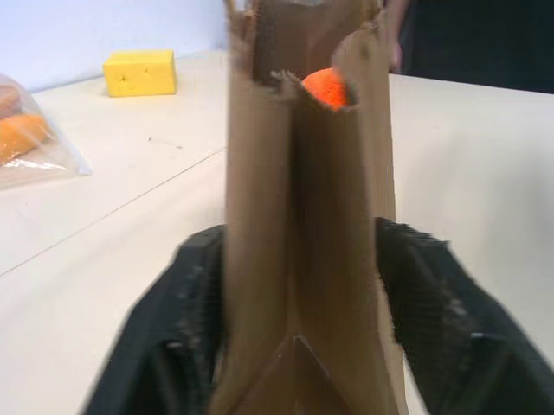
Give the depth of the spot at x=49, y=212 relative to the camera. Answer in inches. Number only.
11.0

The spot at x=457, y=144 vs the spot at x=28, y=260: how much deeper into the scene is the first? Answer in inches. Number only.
6.0

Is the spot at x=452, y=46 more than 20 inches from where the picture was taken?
yes

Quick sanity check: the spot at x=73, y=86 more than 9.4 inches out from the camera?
yes

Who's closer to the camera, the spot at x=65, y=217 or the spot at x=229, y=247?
spot at x=229, y=247

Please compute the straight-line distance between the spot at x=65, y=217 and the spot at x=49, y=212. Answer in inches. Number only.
0.7

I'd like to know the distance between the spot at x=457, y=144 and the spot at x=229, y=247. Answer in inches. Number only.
15.2

